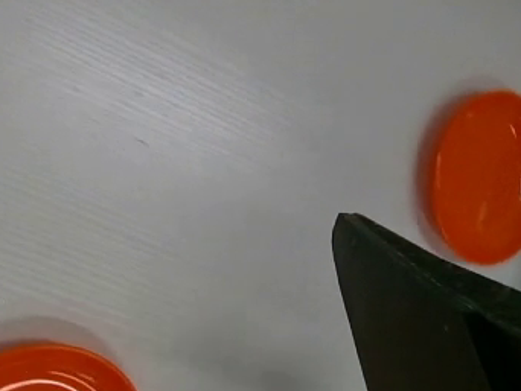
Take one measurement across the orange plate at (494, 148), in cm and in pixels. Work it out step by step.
Actual size ≈ 14.9 cm
Opposite edges: (491, 92), (491, 263)
Size in pixels = 263 − 92 = 171 px
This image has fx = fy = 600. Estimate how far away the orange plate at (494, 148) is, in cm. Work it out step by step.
Depth = focal length × actual size ÷ size in pixels = 600 × 14.9 ÷ 171 = 52.3 cm
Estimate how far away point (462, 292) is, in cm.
9.2
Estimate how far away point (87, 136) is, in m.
0.363
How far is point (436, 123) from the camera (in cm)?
48.7
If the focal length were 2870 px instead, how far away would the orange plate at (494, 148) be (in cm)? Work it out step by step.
Depth = focal length × actual size ÷ size in pixels = 2870 × 14.9 ÷ 171 = 250.1 cm
